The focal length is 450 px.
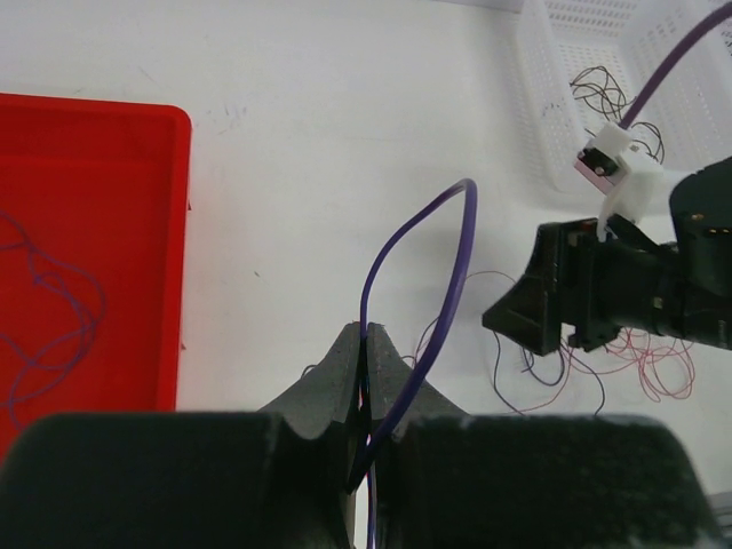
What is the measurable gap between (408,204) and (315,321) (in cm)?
18.5

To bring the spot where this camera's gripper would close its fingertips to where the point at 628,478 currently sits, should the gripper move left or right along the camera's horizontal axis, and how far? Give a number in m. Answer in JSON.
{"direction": "right", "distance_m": 0.020}

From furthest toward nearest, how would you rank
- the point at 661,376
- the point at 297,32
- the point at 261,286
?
the point at 297,32, the point at 661,376, the point at 261,286

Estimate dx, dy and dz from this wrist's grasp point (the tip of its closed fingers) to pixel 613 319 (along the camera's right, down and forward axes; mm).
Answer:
(185, 5, 154)

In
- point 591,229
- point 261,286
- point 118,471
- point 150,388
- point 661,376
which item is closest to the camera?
point 118,471

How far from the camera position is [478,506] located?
0.03 m

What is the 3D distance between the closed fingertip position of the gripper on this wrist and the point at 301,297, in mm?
323

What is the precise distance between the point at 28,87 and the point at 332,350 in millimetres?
580

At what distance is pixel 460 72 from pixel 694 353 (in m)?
0.48

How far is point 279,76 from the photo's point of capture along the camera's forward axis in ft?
1.84

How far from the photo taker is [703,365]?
0.52 meters

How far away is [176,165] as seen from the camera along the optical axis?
406mm

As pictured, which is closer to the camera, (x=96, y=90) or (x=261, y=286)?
(x=261, y=286)

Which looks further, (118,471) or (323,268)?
(323,268)

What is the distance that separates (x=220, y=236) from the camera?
47.6 cm

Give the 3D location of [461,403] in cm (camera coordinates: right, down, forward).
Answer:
(11.3, 12.0, 46.1)

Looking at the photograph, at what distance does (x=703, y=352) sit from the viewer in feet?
1.73

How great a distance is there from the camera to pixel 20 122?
0.42 m

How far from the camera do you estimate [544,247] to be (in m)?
0.31

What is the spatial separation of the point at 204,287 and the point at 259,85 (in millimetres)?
273

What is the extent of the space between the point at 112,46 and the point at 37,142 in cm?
17.7

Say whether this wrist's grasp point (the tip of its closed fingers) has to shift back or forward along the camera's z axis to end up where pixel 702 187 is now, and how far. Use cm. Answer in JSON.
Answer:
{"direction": "forward", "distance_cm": 7.5}

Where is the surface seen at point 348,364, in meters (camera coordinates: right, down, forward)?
(-0.001, 0.018, 0.104)

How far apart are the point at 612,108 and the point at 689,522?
2.508 ft

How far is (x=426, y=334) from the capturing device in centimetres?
47.9

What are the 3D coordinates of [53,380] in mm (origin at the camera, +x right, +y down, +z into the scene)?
(-265, 81, 397)

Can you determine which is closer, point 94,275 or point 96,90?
point 94,275
